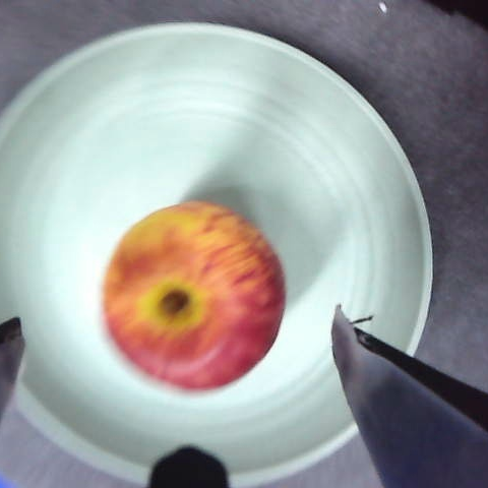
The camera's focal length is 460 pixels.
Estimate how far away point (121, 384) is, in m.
0.225
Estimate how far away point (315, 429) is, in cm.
20.3
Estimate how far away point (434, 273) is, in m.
0.209
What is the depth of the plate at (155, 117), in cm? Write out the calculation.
Actual size: about 18.8 cm
Edge pixels: (189, 444), (202, 24)
Apparent size = sqrt((202 - 189)^2 + (444 - 24)^2) = 420 px
Depth = focal length * actual size / apparent size = 460 * 18.8 / 420 = 20.6 cm
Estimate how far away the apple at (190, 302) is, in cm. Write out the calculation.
Actual size: about 6.6 cm
Edge pixels: (153, 377), (236, 212)
Apparent size = sqrt((236 - 153)^2 + (377 - 212)^2) = 185 px
Depth = focal length * actual size / apparent size = 460 * 6.6 / 185 = 16.4 cm
